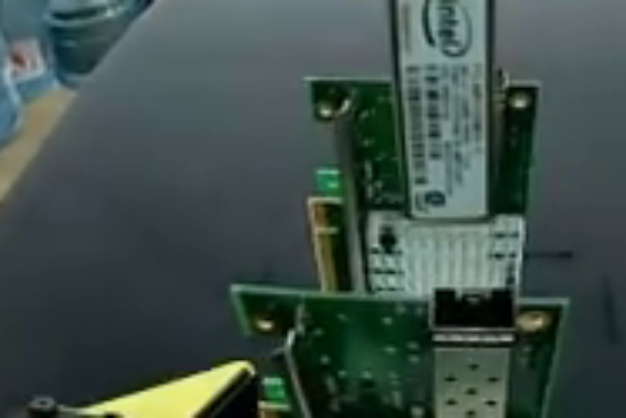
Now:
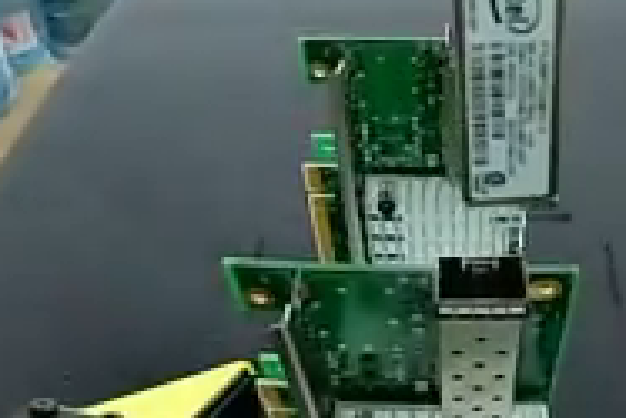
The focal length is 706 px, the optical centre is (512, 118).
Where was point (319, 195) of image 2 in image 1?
[323, 228]
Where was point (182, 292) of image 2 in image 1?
[191, 320]
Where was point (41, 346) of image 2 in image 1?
[47, 366]
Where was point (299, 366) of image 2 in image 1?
[301, 390]
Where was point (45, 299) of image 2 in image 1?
[52, 321]
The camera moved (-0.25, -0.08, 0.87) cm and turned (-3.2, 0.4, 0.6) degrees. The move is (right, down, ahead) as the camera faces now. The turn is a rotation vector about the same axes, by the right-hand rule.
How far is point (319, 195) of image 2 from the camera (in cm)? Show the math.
Match in image 1: (323, 228)
Lens distortion: small
Without the rotation = (323, 228) rotated by (3.2, -0.4, -0.6) degrees = (320, 190)
Disparity in y = 190 - 195 = -5 px, too small to triangulate
Estimated depth ≈ 20.9 cm
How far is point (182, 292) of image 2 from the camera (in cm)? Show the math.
Match in image 1: (191, 320)
Lens distortion: too large to triangulate
Estimated depth ≈ 28.7 cm
